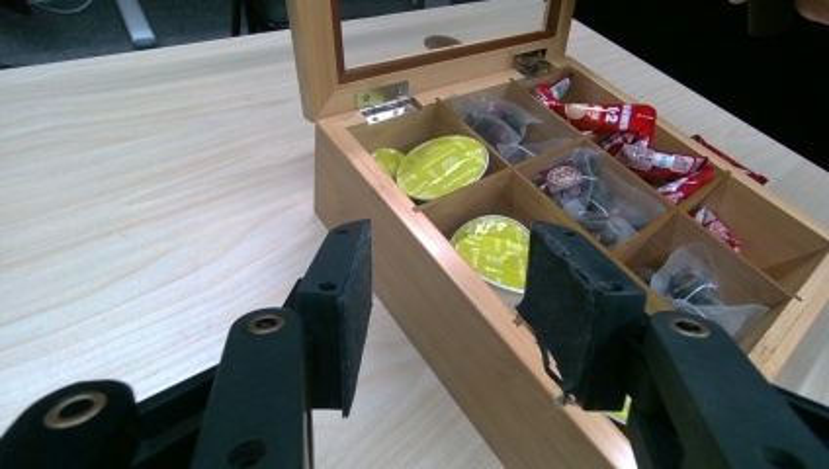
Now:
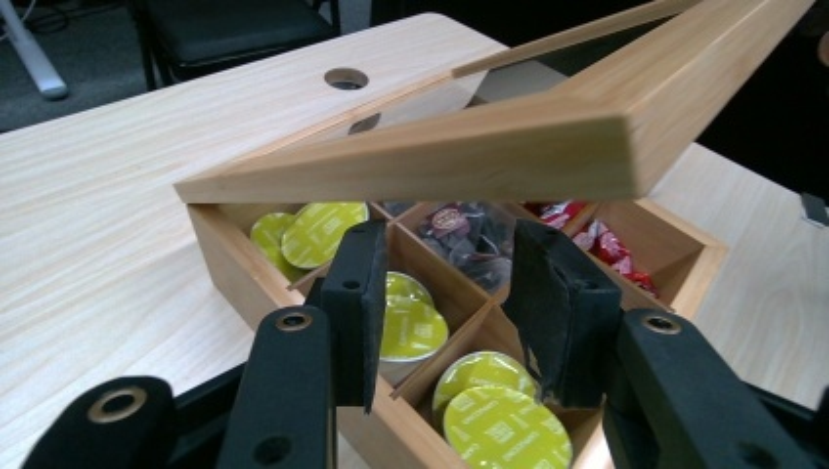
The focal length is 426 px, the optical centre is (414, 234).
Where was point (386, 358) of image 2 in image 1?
[510, 288]
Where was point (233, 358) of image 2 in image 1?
hidden
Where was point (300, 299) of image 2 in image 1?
[425, 221]
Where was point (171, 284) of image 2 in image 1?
[275, 205]
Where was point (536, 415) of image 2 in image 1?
hidden
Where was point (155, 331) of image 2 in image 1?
[260, 244]
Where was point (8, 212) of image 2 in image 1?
[136, 119]
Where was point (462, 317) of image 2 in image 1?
hidden
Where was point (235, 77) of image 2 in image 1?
hidden
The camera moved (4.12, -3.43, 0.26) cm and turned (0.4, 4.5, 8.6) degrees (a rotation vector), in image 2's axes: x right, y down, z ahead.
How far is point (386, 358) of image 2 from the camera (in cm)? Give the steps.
In image 1: (510, 288)
Lens distortion: small
With the camera's turn undone = (510, 288) rotated by (-0.4, -4.5, -8.6) degrees = (483, 278)
Parallax in x = 483 − 386 = 97 px
Pixels from centre = 483 − 414 = 69 px
Depth = (focal length × move right − pixels from centre × move ahead) / parallax = (426 × 4.12 − 69 × 0.26) / 97 = (1755.12 − 17.94) / 97 = 1737.18 / 97 = 17.9 cm
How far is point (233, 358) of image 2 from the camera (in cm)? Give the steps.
In image 1: hidden, so can't triangulate
Depth by eye ≈ 24.9 cm
